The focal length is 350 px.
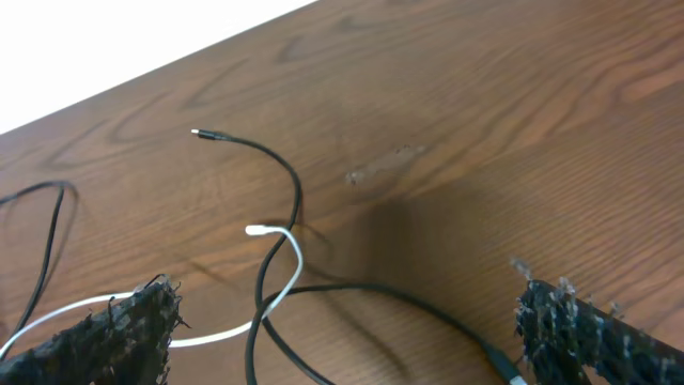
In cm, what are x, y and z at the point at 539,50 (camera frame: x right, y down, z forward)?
(21.7, -15.1, 37.3)

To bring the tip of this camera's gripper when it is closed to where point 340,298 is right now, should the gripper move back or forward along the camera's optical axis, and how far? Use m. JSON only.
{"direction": "forward", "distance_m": 0.190}

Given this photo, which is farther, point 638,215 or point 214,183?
point 214,183

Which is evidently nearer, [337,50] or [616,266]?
[616,266]

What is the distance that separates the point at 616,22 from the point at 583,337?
17.50 inches

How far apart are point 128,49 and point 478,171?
474mm

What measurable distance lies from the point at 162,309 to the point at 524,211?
0.284 meters

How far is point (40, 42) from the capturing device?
42.8 centimetres

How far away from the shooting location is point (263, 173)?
366 mm

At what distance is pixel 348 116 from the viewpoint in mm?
381

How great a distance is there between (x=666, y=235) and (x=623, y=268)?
0.044 metres

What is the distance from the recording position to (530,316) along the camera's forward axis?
3.39 inches

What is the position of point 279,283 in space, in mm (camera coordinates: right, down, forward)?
(-52, 81, 302)

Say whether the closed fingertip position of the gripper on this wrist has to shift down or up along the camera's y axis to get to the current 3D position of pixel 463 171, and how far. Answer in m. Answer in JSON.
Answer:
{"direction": "up", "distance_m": 0.052}

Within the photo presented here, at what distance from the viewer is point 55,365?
0.203 ft

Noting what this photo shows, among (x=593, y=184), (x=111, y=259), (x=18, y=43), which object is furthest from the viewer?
(x=18, y=43)

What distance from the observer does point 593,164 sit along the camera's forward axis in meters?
0.298

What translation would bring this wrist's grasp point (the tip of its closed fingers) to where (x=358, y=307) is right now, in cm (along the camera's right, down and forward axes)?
(1.6, 5.9, 18.4)

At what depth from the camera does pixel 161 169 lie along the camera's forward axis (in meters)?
0.399

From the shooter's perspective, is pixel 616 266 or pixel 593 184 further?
pixel 593 184

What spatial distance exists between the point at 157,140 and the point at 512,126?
0.401m

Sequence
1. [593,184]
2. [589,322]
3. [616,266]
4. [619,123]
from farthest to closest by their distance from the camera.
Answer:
1. [619,123]
2. [593,184]
3. [616,266]
4. [589,322]

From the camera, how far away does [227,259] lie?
1.065 ft

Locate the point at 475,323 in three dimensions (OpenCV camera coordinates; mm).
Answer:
(101, 99, 256)

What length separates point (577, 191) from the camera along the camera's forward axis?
0.289 metres

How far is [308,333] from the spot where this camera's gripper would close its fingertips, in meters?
0.200

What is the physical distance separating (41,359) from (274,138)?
13.28 inches
